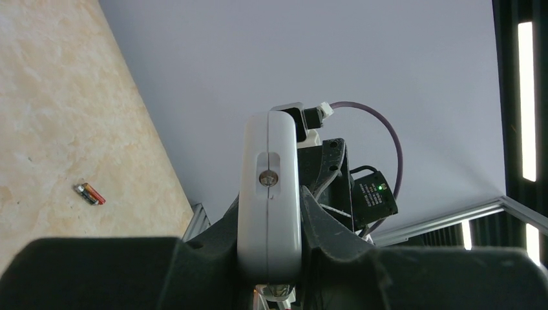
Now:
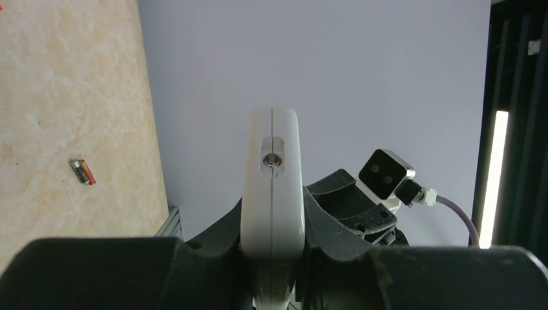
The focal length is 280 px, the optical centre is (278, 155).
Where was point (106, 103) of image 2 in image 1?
[96, 123]
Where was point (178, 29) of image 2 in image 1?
[151, 29]
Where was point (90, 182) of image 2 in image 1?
[99, 202]
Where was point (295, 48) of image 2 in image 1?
[273, 16]
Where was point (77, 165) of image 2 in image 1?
[81, 189]
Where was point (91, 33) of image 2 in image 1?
[61, 57]
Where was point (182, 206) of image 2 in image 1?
[205, 202]
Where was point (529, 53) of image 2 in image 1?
out of view
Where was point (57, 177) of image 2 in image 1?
[65, 205]
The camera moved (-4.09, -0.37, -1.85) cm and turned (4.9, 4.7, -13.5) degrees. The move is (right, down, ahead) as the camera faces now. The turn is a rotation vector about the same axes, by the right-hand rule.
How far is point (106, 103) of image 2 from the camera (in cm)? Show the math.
Match in image 1: (96, 123)
Lens distortion: small
Corrected for the turn = (96, 123) rotated by (-4.9, -4.7, 13.5) degrees = (75, 100)
Parallax in x = 75 − 106 = -31 px
Pixels from centre = 75 − 278 = -203 px
Depth = (focal length × move right − pixels from centre × move ahead) / parallax = (280 × (-4.09) − (-203) × (-1.85)) / (-31) = (-1145.2 − 375.55) / (-31) = -1520.75 / (-31) = 49.1 cm
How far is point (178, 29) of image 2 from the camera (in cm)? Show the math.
Match in image 1: (151, 29)
Lens distortion: small
Corrected for the turn = (151, 29) rotated by (-4.9, -4.7, 13.5) degrees = (159, 24)
Parallax in x = 159 − 178 = -19 px
Pixels from centre = 159 − 278 = -119 px
Depth = (focal length × move right − pixels from centre × move ahead) / parallax = (280 × (-4.09) − (-119) × (-1.85)) / (-19) = (-1145.2 − 220.15) / (-19) = -1365.35 / (-19) = 71.9 cm
